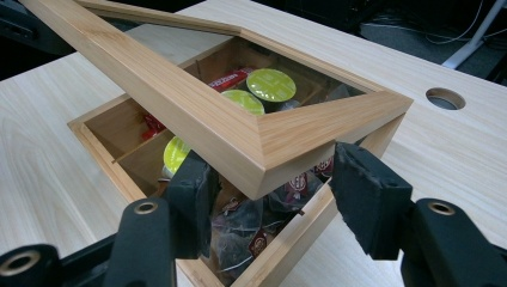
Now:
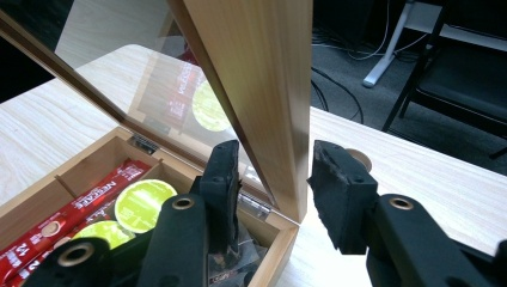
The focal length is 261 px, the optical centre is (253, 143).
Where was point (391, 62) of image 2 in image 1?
[478, 48]
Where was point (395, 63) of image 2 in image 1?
[482, 50]
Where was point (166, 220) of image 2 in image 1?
on the gripper
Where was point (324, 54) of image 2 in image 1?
[398, 36]
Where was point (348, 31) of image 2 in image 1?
[431, 11]
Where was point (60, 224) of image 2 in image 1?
hidden
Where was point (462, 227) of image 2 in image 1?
out of view
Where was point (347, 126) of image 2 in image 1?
[439, 70]
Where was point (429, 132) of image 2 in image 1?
out of view
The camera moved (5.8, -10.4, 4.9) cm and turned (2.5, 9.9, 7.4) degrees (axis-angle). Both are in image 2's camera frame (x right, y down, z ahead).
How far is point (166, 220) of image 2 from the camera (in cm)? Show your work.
In image 1: it moves with the camera, so can't triangulate
Depth by eye ≈ 6.3 cm
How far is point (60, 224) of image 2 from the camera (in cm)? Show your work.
In image 1: hidden, so can't triangulate
Depth by eye ≈ 23.1 cm
